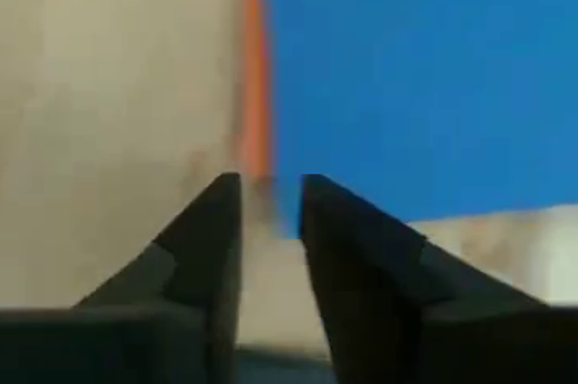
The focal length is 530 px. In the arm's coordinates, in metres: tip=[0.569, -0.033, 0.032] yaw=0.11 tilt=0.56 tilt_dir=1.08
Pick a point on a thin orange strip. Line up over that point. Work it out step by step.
Thin orange strip: pixel (256, 67)
Where the gripper would land: (212, 197)
Gap right in the picture ≈ 0.012 m
Gap up in the picture ≈ 0.038 m
Picture right, in the arm's axes = (cos(yaw), sin(yaw)) = (cos(0.11), sin(0.11)) = (0.994, 0.110)
Picture up, in the arm's axes = (-sin(yaw), cos(yaw)) = (-0.110, 0.994)
Move = gap right · picture right + gap up · picture up = 0.012 · (0.994, 0.110) + 0.038 · (-0.110, 0.994) = (0.008, 0.039) m
New position = tip + move = (0.569, -0.033) + (0.008, 0.039) = (0.577, 0.006) m
Distance to move = √(0.008² + 0.039²) = 0.040 m
Already lined up (within 0.02 m)? 0.040 ≥ 0.02, so no
